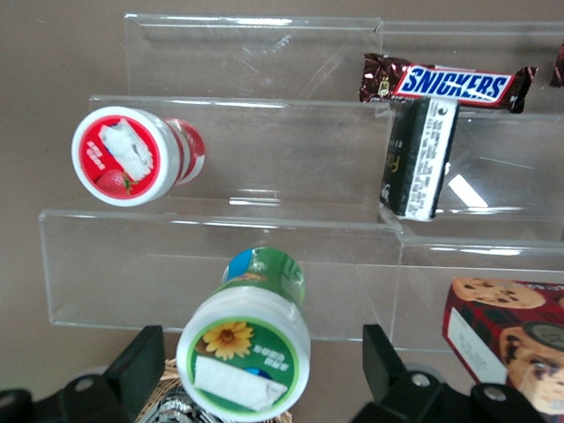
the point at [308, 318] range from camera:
0.22 meters.
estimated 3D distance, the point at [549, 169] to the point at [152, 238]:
0.36 meters.
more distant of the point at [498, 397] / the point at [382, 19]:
The point at [382, 19].
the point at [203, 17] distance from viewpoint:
0.33 meters.
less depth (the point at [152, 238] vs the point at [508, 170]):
The point at [152, 238].
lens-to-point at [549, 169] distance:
0.33 meters.
